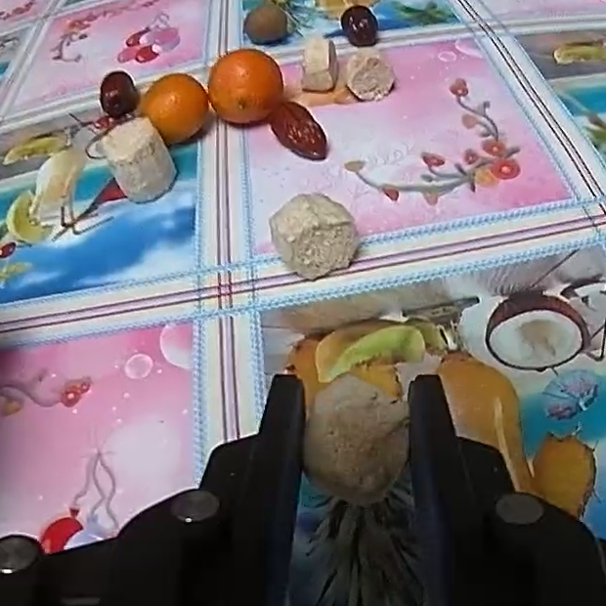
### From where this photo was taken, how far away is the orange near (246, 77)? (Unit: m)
About 0.232 m.

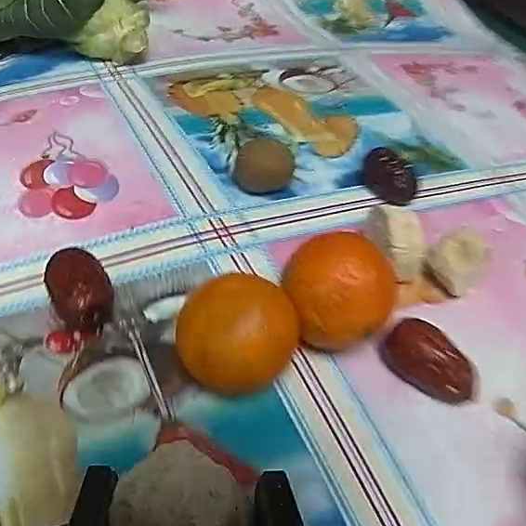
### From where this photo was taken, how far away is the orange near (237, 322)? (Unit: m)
About 0.134 m.

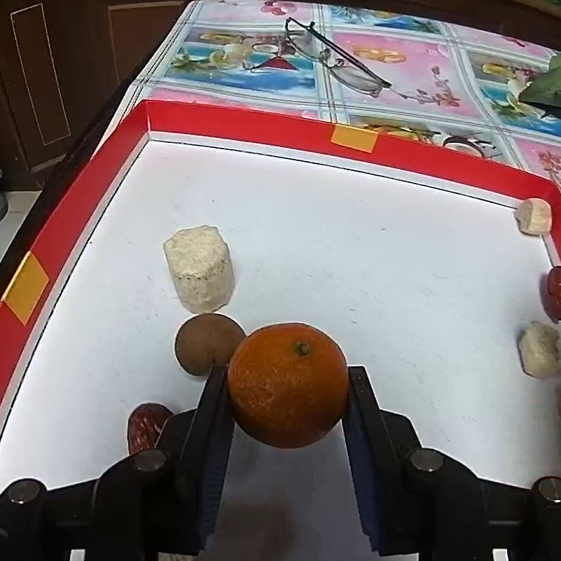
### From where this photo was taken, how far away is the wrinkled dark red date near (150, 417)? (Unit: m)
About 0.122 m.

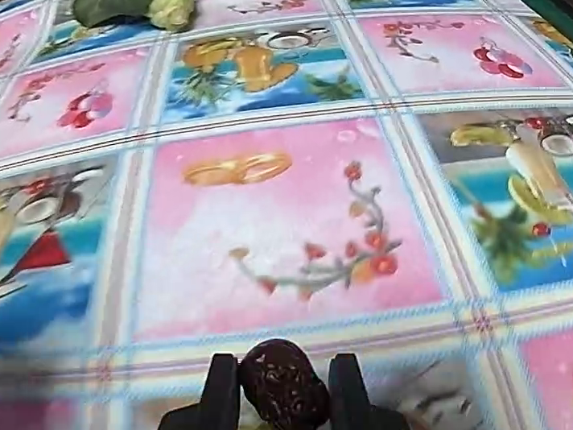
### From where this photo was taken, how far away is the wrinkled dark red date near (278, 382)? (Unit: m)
About 0.116 m.

